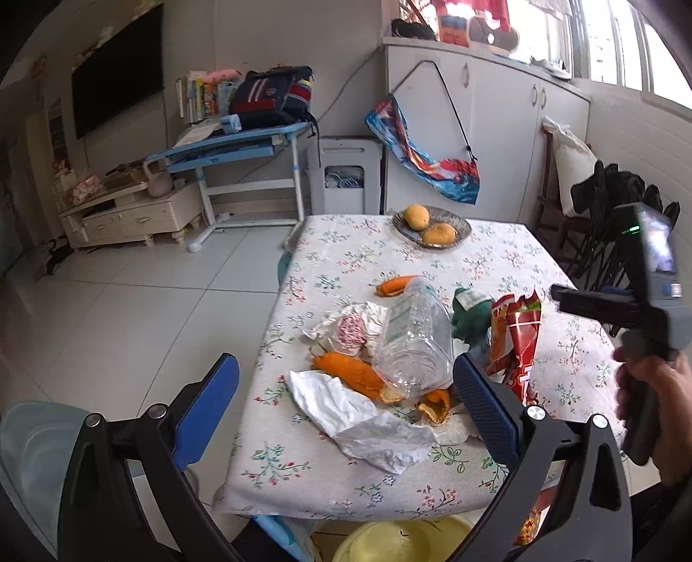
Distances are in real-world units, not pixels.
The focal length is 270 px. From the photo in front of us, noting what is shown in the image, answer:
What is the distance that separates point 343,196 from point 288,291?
3.433 feet

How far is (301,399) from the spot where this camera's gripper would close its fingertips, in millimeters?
125

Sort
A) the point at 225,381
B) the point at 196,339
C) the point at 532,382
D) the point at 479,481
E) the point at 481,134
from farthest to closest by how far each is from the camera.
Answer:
the point at 481,134
the point at 196,339
the point at 532,382
the point at 479,481
the point at 225,381

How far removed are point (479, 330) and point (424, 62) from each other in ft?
3.967

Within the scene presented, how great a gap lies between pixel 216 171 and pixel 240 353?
1.192 m

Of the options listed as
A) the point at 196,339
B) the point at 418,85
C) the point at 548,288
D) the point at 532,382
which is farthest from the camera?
the point at 418,85

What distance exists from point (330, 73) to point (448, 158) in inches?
30.24

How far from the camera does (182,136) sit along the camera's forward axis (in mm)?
997

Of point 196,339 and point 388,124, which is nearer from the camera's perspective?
point 196,339

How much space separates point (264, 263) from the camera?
1205 mm

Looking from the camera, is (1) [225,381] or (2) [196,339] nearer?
(1) [225,381]

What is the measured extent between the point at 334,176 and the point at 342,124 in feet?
1.074

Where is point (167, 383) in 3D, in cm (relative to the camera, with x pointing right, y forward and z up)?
(-58.1, 68.7, -33.6)

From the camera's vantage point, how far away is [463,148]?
1.086 meters

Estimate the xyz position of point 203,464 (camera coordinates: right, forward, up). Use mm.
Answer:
(-372, 504, -484)

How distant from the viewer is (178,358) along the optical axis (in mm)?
771

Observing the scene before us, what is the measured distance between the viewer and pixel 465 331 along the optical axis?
0.247 meters

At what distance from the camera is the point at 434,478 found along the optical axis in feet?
0.551

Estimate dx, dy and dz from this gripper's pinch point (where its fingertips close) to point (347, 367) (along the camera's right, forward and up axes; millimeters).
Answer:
(3, 116, -48)

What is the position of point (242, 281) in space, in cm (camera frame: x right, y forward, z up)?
(-44.1, 110.0, -0.3)

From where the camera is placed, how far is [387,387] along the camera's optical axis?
0.753 ft

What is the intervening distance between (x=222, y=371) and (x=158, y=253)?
64.87 inches

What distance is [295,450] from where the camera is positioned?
195 mm

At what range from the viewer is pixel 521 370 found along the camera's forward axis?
0.154 meters

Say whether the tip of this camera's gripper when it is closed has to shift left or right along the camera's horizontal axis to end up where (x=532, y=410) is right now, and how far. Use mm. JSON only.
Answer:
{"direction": "right", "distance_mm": 60}

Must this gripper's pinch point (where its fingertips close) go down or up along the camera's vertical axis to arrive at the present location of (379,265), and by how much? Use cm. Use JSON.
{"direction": "up", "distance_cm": 5.9}
